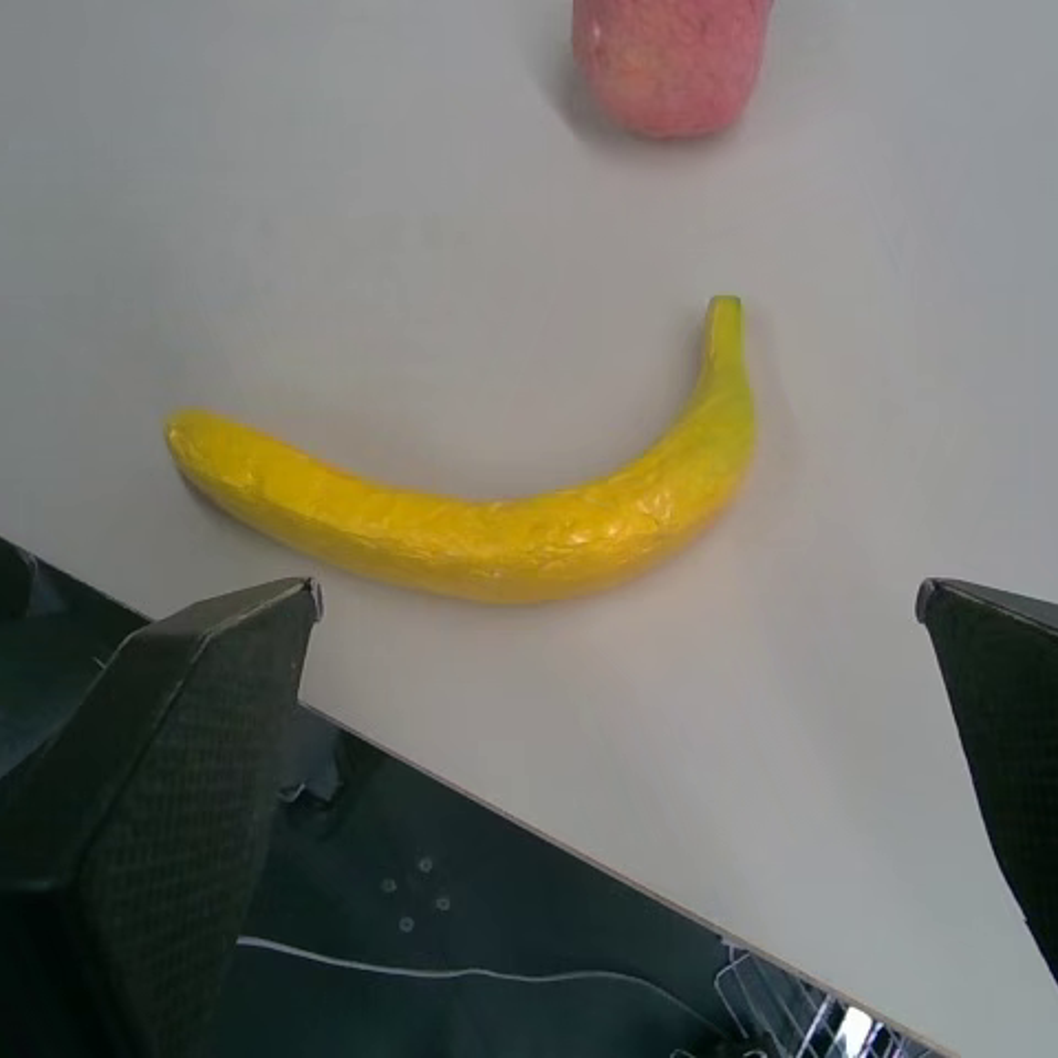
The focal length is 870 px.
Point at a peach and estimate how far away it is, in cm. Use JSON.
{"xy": [668, 65], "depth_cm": 24.7}
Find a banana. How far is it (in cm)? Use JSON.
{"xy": [585, 538], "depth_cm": 20.0}
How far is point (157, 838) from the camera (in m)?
0.063
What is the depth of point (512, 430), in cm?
24.2
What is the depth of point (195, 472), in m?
0.218
